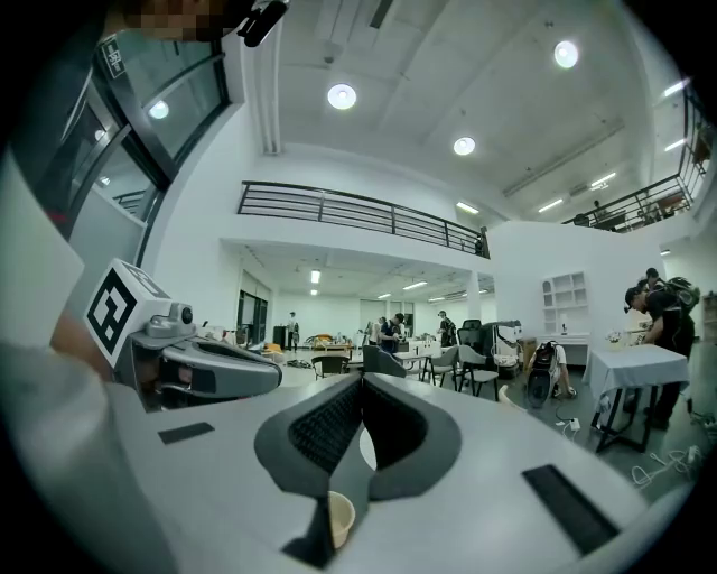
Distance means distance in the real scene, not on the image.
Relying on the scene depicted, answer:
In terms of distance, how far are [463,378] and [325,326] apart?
5830mm

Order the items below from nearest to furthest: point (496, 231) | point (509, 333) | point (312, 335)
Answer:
point (509, 333)
point (496, 231)
point (312, 335)

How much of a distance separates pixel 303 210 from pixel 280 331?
5136 millimetres

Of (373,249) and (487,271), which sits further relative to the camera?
(487,271)

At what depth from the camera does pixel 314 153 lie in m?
3.588

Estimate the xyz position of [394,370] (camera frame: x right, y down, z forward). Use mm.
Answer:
(351, 853, 1611)

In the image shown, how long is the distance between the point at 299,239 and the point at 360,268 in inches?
80.48

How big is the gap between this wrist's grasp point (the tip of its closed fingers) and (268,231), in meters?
3.229

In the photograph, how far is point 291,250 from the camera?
3.736 m

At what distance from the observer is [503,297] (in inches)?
146.58

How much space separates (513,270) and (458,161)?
12.769 feet

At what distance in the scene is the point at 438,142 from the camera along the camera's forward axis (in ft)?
12.532

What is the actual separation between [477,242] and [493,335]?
319.7 centimetres

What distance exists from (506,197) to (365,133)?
6.491 meters

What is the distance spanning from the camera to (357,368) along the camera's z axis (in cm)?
300.4

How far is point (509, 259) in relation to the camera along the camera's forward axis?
11.883 feet

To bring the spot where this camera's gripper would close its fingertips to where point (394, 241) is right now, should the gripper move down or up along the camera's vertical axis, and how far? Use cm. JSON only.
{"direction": "up", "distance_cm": 100.9}

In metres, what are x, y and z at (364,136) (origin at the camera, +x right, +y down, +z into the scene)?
(0.106, -4.133, 3.687)

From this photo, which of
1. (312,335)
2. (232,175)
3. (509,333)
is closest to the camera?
(232,175)

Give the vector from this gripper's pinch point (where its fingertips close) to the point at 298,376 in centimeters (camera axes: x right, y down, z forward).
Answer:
(-157.9, 220.8, 376.3)

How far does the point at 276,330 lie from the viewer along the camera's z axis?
6.359m

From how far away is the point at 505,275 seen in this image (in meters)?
3.707

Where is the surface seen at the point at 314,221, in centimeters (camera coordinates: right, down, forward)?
(-86.6, -123.3, 295.8)

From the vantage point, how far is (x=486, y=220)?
6.181 m

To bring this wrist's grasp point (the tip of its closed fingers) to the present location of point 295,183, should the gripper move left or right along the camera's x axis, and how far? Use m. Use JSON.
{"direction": "left", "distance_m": 1.479}

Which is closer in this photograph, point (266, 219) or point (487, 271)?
point (266, 219)

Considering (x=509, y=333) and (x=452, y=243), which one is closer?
(x=509, y=333)
